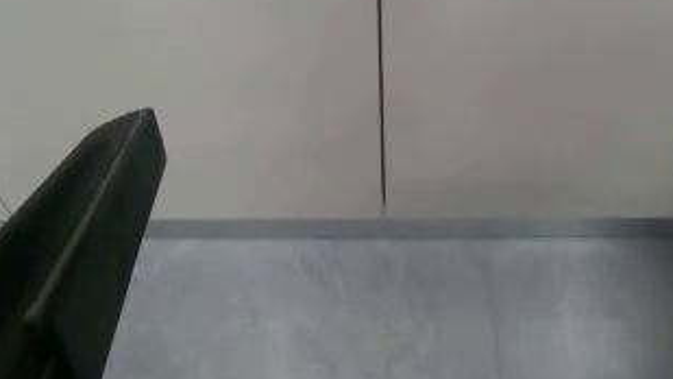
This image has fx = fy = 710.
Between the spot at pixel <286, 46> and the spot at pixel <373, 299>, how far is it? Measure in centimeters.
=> Approx. 34.1 centimeters
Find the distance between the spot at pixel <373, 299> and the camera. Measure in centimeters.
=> Approx. 79.5 centimeters
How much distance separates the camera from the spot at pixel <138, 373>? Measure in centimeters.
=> Approx. 75.2 centimeters
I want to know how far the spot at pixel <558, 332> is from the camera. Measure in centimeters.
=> Approx. 76.1 centimeters
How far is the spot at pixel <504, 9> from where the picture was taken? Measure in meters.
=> Approx. 0.529 meters
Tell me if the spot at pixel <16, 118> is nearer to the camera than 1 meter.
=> Yes
